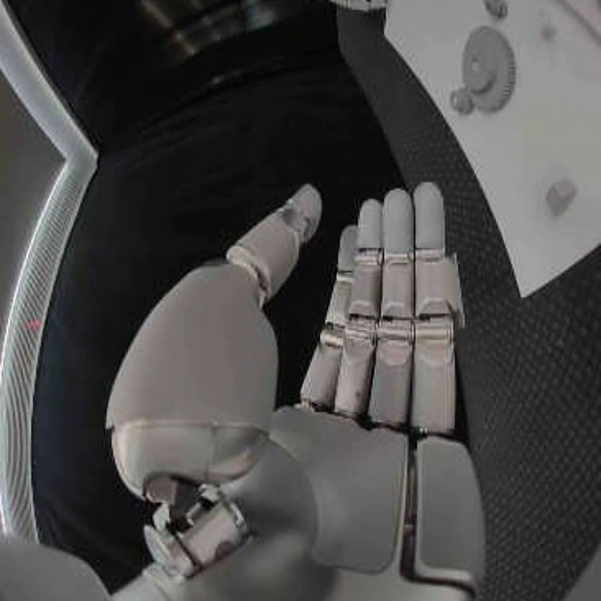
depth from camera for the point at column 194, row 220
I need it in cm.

80.3 cm

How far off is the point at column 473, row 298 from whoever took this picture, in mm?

220 mm

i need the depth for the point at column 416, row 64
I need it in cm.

21.5 cm

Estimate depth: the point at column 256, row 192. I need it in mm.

773 mm

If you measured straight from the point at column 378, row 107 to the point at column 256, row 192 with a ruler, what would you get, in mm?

502 mm

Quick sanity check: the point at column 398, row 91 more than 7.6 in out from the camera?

yes

